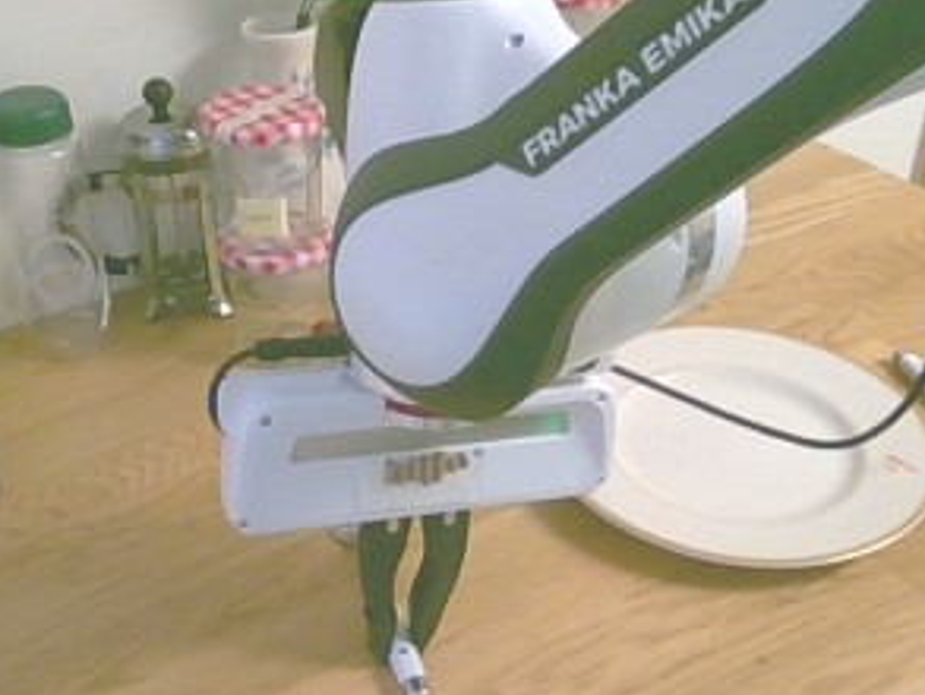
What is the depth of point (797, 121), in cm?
33.0
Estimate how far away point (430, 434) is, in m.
0.60
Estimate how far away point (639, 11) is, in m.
0.35
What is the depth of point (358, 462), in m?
0.59
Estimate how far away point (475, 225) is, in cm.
38.9
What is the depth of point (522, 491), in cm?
62.7
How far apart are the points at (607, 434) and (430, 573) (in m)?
0.12
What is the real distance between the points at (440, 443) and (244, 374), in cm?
10.2
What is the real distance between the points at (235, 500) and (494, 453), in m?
0.13
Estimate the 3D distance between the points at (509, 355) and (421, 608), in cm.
28.3
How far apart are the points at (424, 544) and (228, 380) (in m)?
0.14
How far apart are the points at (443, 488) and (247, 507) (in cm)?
9.8
